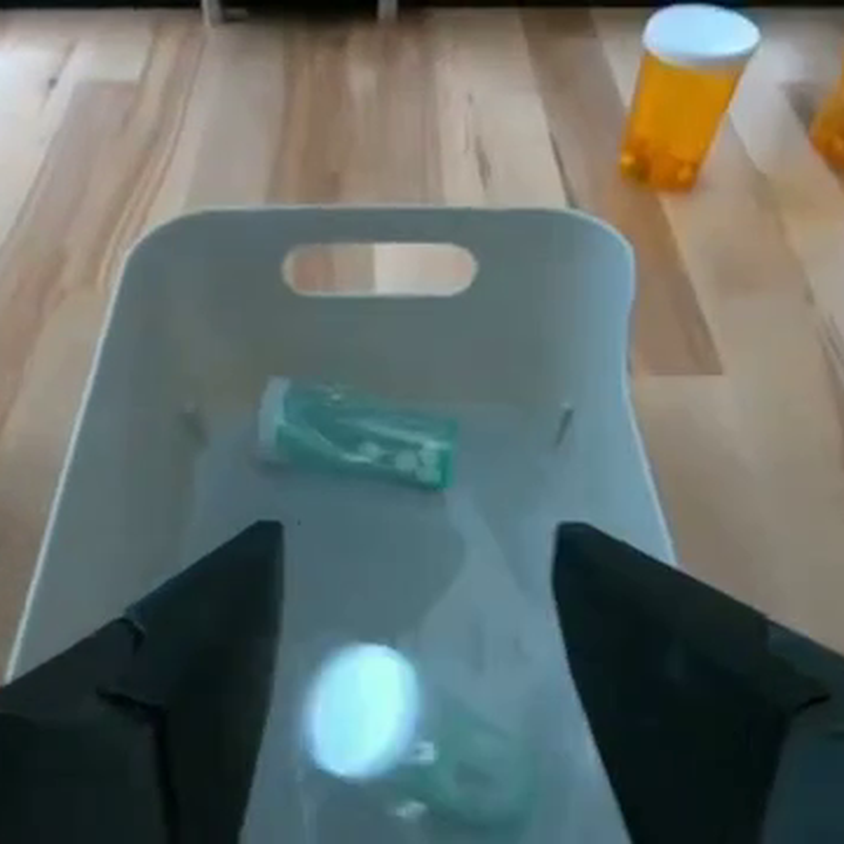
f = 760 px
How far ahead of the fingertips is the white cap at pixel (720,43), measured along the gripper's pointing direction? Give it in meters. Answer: Roughly 0.254 m ahead of the tips.
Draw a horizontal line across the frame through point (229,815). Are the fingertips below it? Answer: No.
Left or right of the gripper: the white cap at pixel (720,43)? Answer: Right.
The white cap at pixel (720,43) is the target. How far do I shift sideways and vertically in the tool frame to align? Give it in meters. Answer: Shift 0.138 m to the right and 0.099 m up.
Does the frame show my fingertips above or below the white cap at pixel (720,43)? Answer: The fingertips appear below the white cap at pixel (720,43) in the frame.
